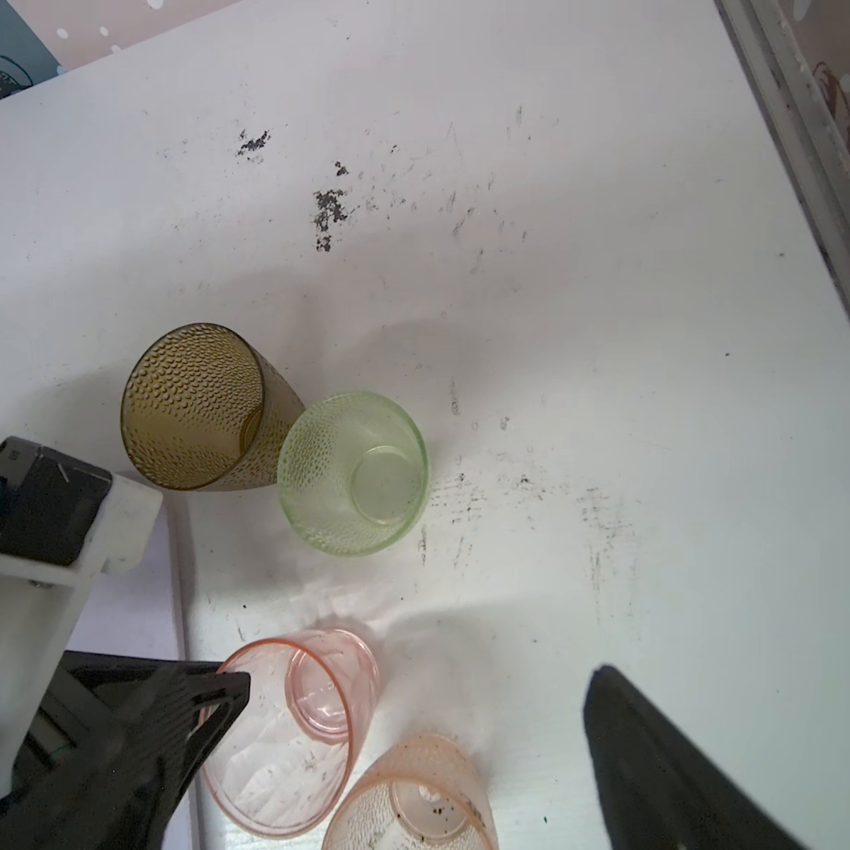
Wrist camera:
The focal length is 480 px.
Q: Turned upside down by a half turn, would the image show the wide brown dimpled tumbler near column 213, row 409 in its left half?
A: No
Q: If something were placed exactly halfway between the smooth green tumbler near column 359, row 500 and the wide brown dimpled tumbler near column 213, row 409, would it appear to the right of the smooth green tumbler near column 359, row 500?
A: No
